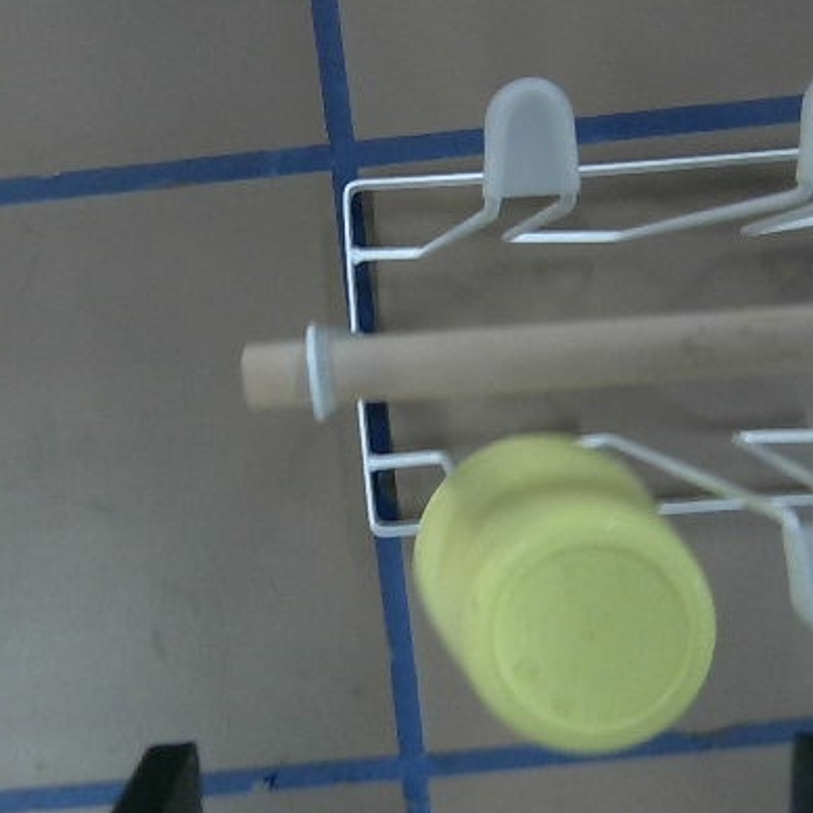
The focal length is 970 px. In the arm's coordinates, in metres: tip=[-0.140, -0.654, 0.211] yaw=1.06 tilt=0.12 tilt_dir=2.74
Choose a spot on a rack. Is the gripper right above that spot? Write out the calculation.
Rack: pixel (663, 170)
Going straight down, the gripper lands at: (475, 670)
Error right in the picture ≈ 0.079 m
Error up in the picture ≈ 0.146 m
Picture right, in the arm's axes = (cos(yaw), sin(yaw)) = (cos(1.06), sin(1.06)) = (0.489, 0.872)
Picture up, in the arm's axes = (-sin(yaw), cos(yaw)) = (-0.872, 0.489)
Move = error right · picture right + error up · picture up = 0.079 · (0.489, 0.872) + 0.146 · (-0.872, 0.489) = (-0.089, 0.140) m
New position = tip + move = (-0.140, -0.654) + (-0.089, 0.140) = (-0.229, -0.514) m
Length of the move = √((-0.089)² + 0.140²) = 0.166 m
Lined up (within 0.02 m)? 0.166 ≥ 0.02, so no
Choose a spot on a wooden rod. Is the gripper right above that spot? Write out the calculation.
Wooden rod: pixel (642, 347)
Going straight down, the gripper lands at: (475, 670)
Error right in the picture ≈ 0.033 m
Error up in the picture ≈ 0.069 m
Picture right, in the arm's axes = (cos(yaw), sin(yaw)) = (cos(1.06), sin(1.06)) = (0.489, 0.872)
Picture up, in the arm's axes = (-sin(yaw), cos(yaw)) = (-0.872, 0.489)
Move = error right · picture right + error up · picture up = 0.033 · (0.489, 0.872) + 0.069 · (-0.872, 0.489) = (-0.044, 0.063) m
New position = tip + move = (-0.140, -0.654) + (-0.044, 0.063) = (-0.184, -0.591) m
Length of the move = √((-0.044)² + 0.063²) = 0.077 m
Lined up (within 0.02 m)? 0.077 ≥ 0.02, so no
